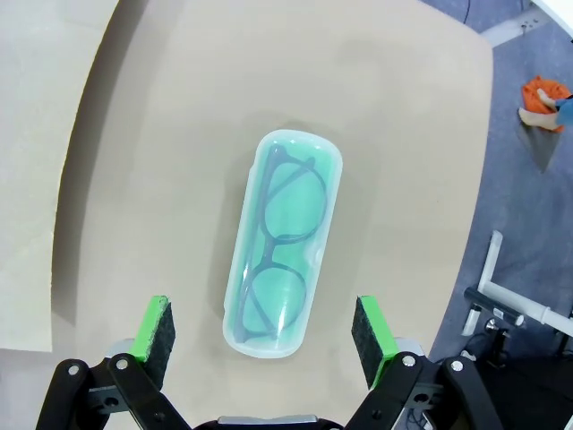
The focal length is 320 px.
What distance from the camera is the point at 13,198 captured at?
0.165 meters

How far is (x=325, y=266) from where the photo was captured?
9.84 inches

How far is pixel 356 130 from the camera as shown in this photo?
0.241m

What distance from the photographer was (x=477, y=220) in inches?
48.12

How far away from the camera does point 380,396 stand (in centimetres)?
7.7

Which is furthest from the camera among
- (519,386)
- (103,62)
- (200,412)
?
(519,386)

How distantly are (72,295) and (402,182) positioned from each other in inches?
11.48

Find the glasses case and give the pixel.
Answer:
[284,243]

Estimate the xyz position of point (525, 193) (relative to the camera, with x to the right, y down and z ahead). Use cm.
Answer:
(113.3, -13.0, 124.4)

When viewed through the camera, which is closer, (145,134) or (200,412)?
(145,134)

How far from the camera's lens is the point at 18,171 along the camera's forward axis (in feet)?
0.537

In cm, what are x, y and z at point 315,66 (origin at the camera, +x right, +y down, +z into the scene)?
(2.2, -12.0, 23.2)

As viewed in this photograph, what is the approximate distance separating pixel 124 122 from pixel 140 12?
9.7cm

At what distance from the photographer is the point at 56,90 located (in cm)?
16.9

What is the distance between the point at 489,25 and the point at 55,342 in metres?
1.838

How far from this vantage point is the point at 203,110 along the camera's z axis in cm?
22.5

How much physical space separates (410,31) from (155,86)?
0.723ft

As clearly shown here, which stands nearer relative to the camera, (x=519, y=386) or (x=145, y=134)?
(x=145, y=134)
